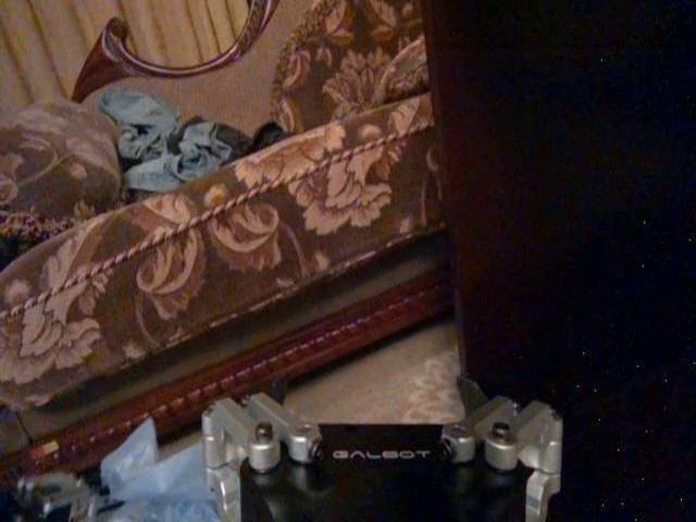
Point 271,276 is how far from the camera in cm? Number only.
71.0
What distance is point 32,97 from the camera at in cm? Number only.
190.7
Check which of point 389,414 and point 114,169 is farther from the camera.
point 114,169
